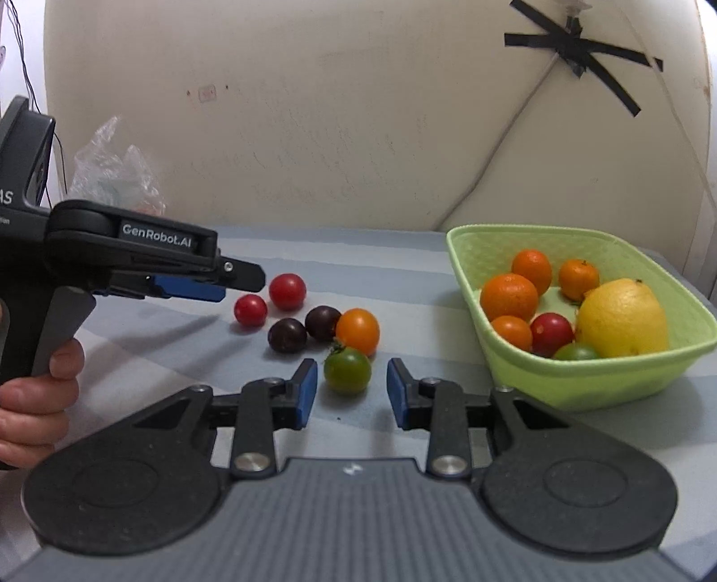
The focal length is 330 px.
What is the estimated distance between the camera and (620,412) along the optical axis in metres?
0.14

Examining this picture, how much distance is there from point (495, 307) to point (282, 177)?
1.174ft

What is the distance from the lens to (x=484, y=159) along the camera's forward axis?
366 mm

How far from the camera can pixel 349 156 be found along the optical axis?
0.41m

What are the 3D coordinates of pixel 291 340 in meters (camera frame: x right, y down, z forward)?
(-0.039, 0.033, 0.210)

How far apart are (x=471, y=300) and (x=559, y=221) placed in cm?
31.4

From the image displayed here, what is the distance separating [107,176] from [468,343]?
2.095 ft

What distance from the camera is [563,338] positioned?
17.0cm

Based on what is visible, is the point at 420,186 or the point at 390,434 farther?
the point at 420,186

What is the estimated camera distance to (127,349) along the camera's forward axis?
0.745ft

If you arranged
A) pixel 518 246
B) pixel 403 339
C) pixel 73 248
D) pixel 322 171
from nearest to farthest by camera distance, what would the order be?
pixel 73 248, pixel 403 339, pixel 518 246, pixel 322 171

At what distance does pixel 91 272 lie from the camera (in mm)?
131

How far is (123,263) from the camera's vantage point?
131mm

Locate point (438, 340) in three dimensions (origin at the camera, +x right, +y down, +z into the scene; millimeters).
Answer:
(58, 34, 219)

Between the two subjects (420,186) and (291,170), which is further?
(291,170)

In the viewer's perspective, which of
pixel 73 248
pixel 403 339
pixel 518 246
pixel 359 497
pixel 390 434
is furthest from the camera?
pixel 518 246

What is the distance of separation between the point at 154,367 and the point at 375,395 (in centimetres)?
15.9

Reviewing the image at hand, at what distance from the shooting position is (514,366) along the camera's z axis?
0.415 ft

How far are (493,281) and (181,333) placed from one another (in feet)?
0.78

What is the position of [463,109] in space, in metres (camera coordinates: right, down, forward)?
(0.132, -0.212, 0.342)

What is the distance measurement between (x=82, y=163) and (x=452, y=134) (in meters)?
0.63

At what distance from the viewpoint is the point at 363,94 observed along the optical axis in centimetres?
36.5

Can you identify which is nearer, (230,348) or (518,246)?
(230,348)
